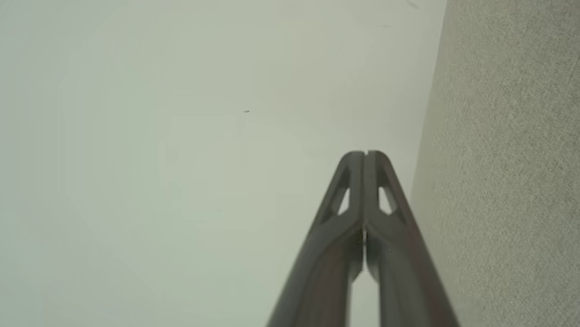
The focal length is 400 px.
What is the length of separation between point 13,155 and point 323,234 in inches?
30.65

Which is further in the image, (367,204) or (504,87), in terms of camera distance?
(504,87)

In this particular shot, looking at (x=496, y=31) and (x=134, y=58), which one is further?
(x=134, y=58)

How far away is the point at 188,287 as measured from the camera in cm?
88.7

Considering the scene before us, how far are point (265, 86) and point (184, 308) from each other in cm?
54.6

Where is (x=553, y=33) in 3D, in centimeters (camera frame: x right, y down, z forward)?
(12.9, -6.3, 17.1)

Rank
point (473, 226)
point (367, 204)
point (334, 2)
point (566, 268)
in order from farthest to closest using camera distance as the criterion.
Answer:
1. point (334, 2)
2. point (473, 226)
3. point (566, 268)
4. point (367, 204)

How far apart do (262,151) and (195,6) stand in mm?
249

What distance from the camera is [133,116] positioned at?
667 mm

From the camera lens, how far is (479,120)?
0.876ft

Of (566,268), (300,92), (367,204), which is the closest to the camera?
(367,204)

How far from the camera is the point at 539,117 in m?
0.188

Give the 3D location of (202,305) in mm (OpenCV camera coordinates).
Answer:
(-170, 286, 899)

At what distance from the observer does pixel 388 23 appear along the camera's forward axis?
0.529m

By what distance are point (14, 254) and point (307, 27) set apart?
69.0 cm

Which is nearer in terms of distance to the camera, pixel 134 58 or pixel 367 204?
pixel 367 204

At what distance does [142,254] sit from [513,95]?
2.575ft

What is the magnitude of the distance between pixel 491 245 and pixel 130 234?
71.8 cm

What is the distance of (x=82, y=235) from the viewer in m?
0.839

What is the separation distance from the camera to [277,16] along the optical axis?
0.545m

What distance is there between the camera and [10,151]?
0.719 metres

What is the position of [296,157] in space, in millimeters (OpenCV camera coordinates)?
(12, -10, 692)

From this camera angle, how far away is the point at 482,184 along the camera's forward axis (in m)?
0.266
